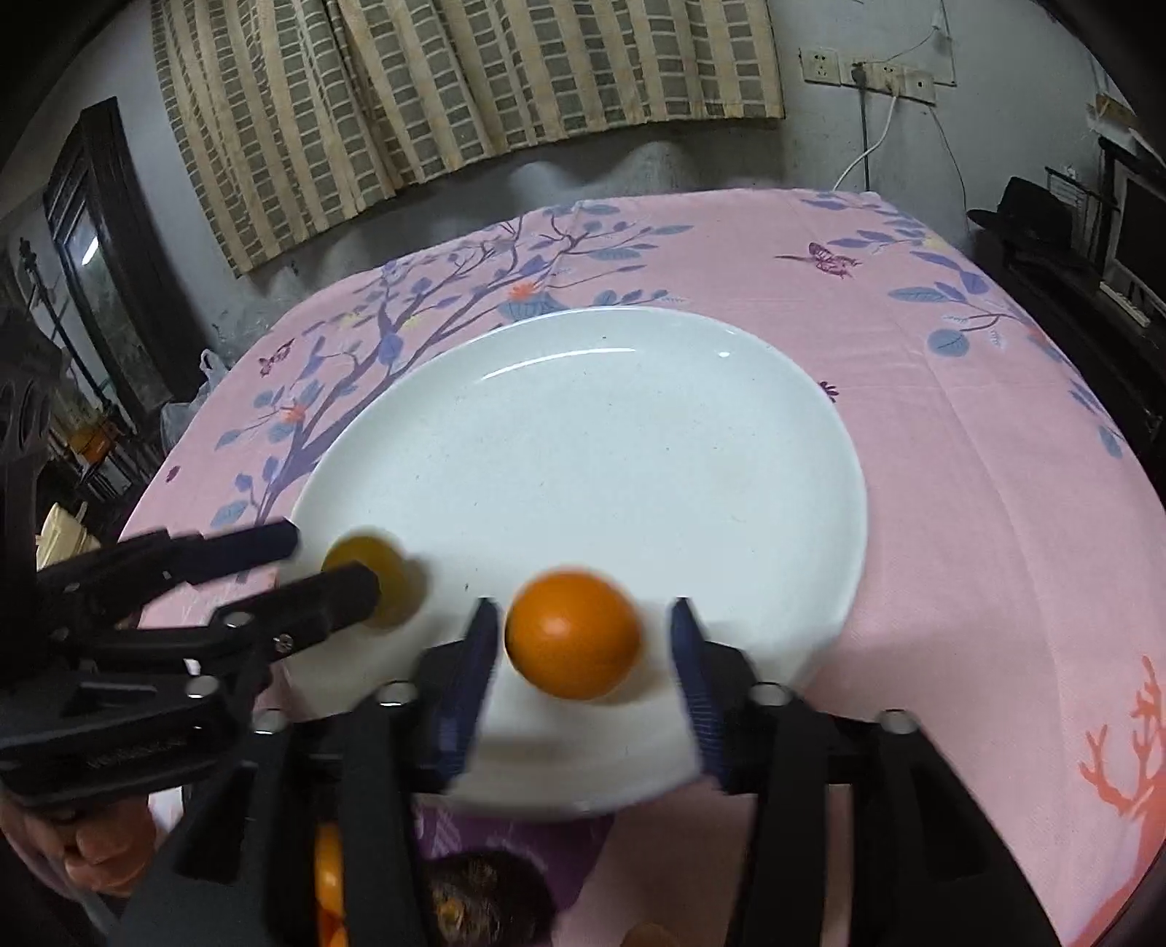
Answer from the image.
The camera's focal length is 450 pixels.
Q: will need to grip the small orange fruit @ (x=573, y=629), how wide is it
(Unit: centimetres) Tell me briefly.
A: About 3.8 centimetres.
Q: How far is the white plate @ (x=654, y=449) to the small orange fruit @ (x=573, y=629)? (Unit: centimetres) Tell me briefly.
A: I get 11.4 centimetres.
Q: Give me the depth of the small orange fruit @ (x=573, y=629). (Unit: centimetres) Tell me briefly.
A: The small orange fruit @ (x=573, y=629) sits about 11.4 centimetres away.
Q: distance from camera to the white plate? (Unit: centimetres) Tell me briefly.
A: About 20.7 centimetres from the camera.
